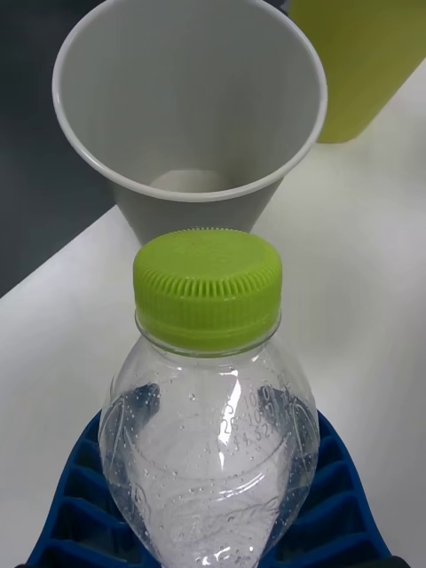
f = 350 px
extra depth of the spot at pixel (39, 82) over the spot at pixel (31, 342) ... 126 mm
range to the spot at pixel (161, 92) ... 371 mm
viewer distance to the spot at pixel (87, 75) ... 294 mm
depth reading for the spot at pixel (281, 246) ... 479 mm
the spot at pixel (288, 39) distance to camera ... 288 mm
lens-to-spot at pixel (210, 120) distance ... 414 mm
